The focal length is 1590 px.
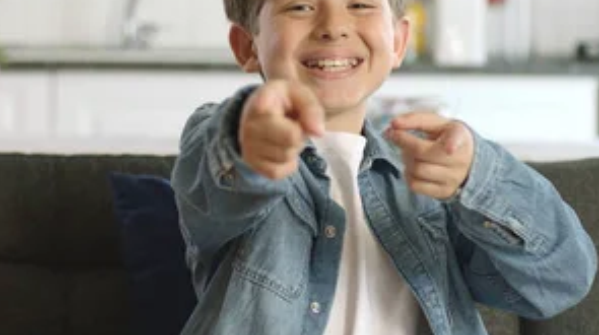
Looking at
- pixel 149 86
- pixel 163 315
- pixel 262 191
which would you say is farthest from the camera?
pixel 149 86

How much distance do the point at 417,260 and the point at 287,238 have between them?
0.45 ft

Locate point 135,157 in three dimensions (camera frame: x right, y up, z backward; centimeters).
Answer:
(-22, 1, -215)

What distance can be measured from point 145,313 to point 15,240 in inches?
10.1

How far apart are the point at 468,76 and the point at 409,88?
0.59 feet

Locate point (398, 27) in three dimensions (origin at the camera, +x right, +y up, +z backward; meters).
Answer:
(0.11, 0.15, -1.75)

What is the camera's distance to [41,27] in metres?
5.25

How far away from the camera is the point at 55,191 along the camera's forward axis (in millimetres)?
2132

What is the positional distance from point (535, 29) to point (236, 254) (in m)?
3.89

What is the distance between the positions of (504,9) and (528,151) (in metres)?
2.99

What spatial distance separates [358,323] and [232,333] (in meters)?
0.13

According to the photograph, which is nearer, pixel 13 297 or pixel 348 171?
pixel 348 171

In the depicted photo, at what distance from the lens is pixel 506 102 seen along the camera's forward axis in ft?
15.3

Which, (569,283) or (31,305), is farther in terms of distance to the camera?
(31,305)

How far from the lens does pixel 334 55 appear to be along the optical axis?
1.62 metres

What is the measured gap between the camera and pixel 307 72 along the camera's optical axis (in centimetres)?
163

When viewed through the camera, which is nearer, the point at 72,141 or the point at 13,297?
the point at 13,297

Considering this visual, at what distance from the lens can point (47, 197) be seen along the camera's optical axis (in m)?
2.13

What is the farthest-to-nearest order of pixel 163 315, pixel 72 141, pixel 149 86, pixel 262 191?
pixel 149 86, pixel 72 141, pixel 163 315, pixel 262 191

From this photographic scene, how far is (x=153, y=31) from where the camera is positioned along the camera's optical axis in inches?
204

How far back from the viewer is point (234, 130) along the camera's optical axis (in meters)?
1.46

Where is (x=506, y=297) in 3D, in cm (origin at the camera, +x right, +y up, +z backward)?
(22, -14, -169)

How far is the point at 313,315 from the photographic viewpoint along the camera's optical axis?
164 cm
